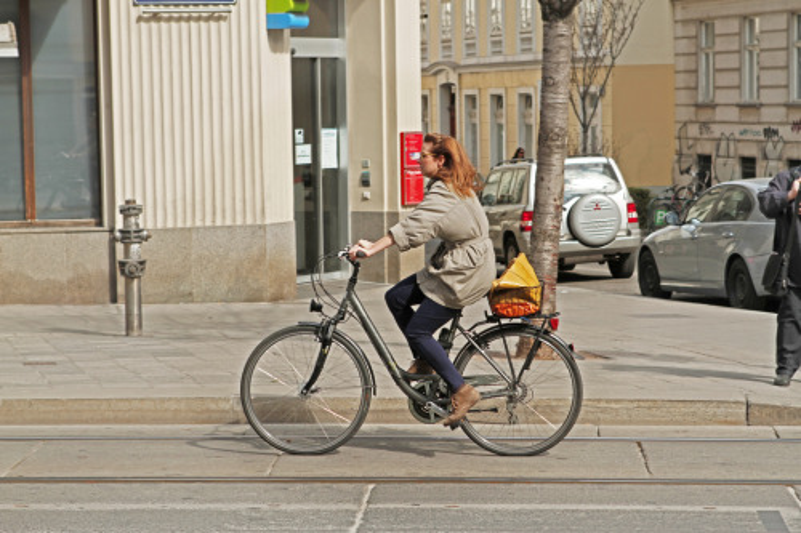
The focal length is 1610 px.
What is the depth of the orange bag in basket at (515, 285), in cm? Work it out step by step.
Edges: (520, 253), (520, 317)
Real size ≈ 32.7 cm
Size in pixels = 317 - 253 = 64 px
Distance = focal length * real size / size in pixels = 1610 * 32.7 / 64 = 822.6 cm
